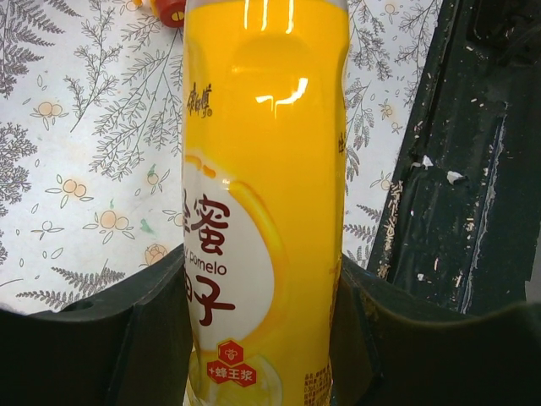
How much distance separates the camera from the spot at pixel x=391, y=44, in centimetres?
about 28.8 centimetres
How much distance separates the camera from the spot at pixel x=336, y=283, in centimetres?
about 9.7 centimetres
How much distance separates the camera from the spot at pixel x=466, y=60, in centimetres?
about 30.1 centimetres
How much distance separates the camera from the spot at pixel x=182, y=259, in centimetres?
about 11.3 centimetres
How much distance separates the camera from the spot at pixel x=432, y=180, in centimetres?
about 28.3 centimetres
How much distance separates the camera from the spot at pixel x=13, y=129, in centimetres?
about 23.7 centimetres
